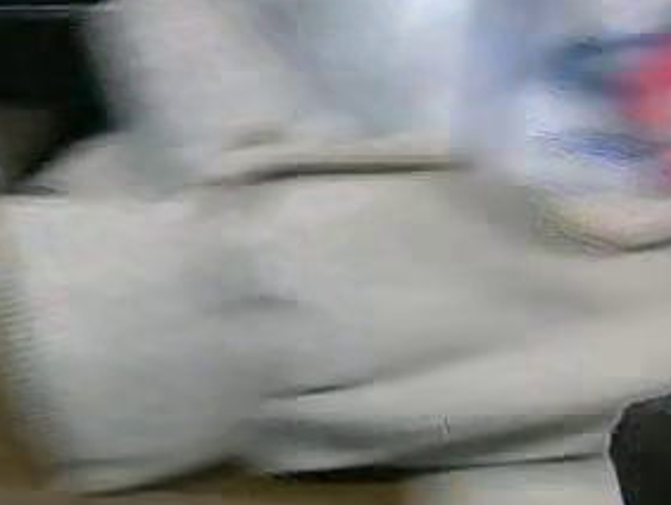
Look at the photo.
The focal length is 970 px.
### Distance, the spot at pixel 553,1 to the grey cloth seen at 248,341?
15.9 centimeters.

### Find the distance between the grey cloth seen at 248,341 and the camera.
20.5 centimeters.

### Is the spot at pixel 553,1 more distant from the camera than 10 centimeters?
Yep.

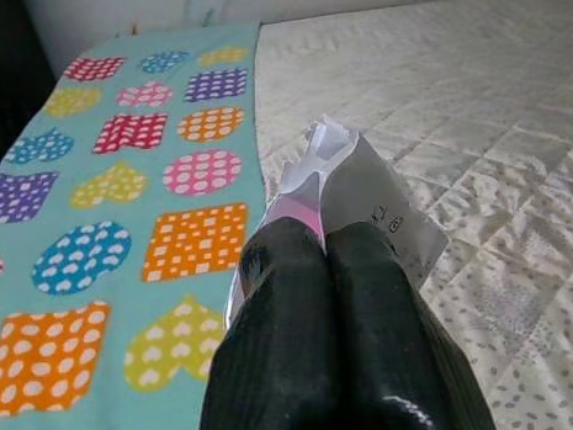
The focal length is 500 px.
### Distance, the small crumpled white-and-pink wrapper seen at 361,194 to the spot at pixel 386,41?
111.4 centimeters.

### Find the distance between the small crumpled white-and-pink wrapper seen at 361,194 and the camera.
11.4 centimeters.

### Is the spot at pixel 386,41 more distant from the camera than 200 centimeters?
Nope.

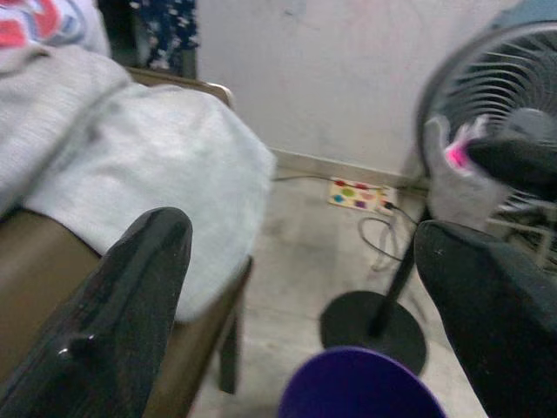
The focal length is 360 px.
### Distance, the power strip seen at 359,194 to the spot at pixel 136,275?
141.8 centimeters.

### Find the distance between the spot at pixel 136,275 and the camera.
6.6 centimeters.

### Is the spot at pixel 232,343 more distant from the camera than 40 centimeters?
Yep.

